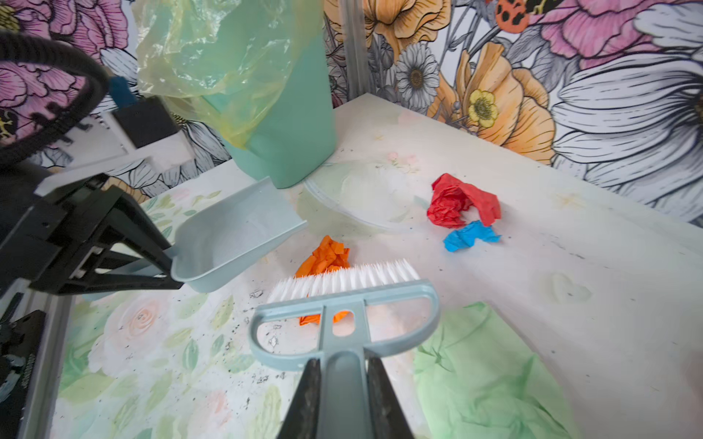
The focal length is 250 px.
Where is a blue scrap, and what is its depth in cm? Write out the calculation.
Pixel: (462, 238)
Edge pixels: (443, 241), (492, 229)
Size in the image = sqrt((492 - 443)^2 + (241 - 229)^2) = 50 px
Physical size: about 6.1 cm
Depth = focal length * physical size / size in the image = 250 * 6.1 / 50 = 30.5 cm
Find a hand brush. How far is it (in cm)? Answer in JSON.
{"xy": [338, 416], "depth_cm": 6.6}
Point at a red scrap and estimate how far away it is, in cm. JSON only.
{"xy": [455, 195], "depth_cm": 32.5}
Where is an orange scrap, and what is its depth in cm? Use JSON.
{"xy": [328, 259], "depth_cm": 30.6}
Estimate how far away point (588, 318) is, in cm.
24.0
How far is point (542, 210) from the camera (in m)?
0.330
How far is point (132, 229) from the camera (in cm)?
18.9
